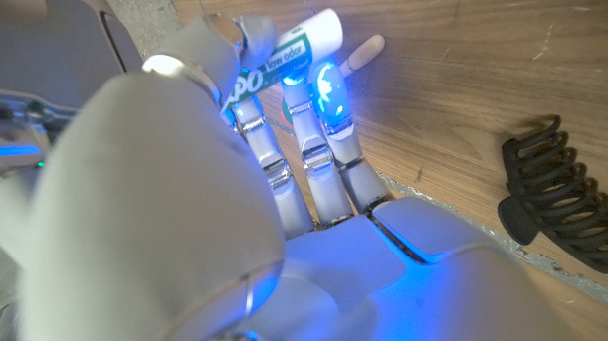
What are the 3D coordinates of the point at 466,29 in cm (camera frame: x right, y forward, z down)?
(12.6, 18.2, -10.1)

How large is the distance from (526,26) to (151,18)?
84.2cm

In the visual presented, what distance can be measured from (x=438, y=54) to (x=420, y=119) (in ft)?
0.202

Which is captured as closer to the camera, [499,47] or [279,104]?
[499,47]

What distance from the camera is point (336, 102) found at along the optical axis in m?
0.126

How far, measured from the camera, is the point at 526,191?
0.586 feet

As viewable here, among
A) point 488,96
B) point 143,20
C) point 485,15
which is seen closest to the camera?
point 485,15

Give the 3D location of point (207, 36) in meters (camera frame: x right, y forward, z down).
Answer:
(-0.038, 0.087, -0.048)

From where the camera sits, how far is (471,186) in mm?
239

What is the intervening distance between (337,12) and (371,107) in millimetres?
108

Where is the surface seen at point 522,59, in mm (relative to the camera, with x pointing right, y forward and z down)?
(155, 167, -72)

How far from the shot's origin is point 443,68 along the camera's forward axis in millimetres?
207

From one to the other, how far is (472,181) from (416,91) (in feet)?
0.335

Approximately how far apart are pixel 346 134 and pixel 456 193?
19.5 centimetres

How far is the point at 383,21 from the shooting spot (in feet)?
0.744

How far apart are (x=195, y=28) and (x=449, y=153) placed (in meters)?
0.250

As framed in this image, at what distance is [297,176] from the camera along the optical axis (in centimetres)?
57.7

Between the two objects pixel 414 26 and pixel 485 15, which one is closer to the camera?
pixel 485 15

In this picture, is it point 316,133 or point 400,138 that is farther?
point 400,138

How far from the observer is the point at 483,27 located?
0.174 m

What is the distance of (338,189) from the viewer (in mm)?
127

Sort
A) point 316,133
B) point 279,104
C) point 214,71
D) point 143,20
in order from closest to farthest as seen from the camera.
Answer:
point 214,71 < point 316,133 < point 279,104 < point 143,20

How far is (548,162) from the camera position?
0.170 m
